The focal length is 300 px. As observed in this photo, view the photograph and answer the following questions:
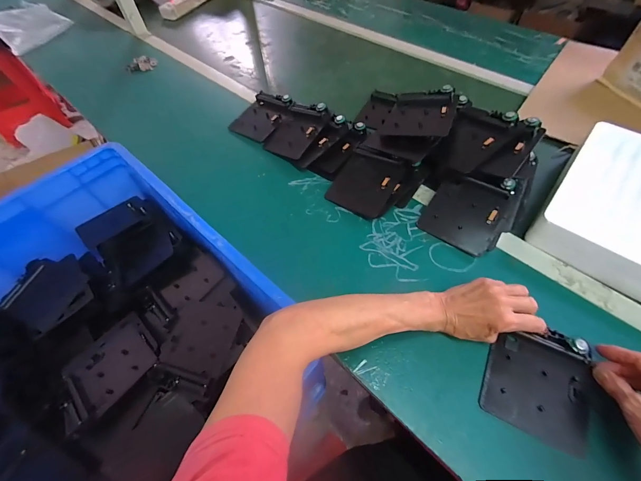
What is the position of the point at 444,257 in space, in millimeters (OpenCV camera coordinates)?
(195, 26, 462)

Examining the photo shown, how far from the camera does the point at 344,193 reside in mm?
537

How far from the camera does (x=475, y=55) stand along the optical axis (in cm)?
84.8

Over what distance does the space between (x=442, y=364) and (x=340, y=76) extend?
0.73 meters

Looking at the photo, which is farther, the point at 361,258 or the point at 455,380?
the point at 361,258

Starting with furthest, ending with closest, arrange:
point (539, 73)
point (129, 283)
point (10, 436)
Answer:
point (539, 73) > point (129, 283) > point (10, 436)

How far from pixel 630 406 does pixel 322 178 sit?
1.647 ft

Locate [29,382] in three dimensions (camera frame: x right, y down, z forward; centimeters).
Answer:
(-46.5, 22.7, 47.1)

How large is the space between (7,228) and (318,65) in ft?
2.68

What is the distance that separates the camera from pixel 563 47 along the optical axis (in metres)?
0.82

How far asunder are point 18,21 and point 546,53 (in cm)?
166.7

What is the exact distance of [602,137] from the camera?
533mm

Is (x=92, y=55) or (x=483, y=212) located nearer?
(x=483, y=212)

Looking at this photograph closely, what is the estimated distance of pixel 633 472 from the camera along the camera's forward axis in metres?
0.30

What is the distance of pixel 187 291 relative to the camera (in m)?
0.53

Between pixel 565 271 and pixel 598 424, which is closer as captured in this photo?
pixel 598 424

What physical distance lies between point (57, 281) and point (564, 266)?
0.86 m

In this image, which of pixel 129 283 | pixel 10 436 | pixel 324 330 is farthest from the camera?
pixel 129 283

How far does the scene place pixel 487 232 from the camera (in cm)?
45.7

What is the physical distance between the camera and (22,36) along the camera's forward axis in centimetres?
99.6

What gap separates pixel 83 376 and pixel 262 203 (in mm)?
398

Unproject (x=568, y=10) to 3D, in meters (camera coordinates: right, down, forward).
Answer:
(1.240, -1.148, 1.478)

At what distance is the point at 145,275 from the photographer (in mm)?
553
